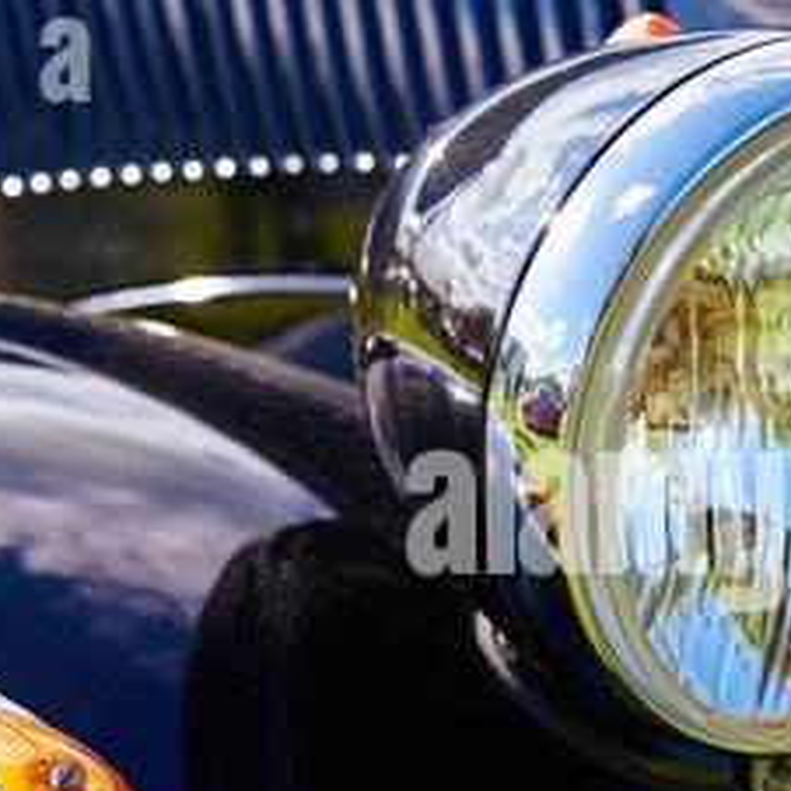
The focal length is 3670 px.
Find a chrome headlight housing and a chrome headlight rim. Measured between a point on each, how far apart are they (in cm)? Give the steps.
Chrome headlight housing: at (754, 372), depth ≈ 109.3 cm
Chrome headlight rim: at (645, 260), depth ≈ 105.7 cm
Offset across the image ≈ 4.5 cm
Depth offset = 109.3 - 105.7 = 3.6 cm
Total distance = √(offset across the image² + depth offset²) = √(4.5² + 3.6²) = 5.8 cm
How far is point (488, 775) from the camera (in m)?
1.159
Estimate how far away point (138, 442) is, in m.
1.220
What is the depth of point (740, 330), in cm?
108.8
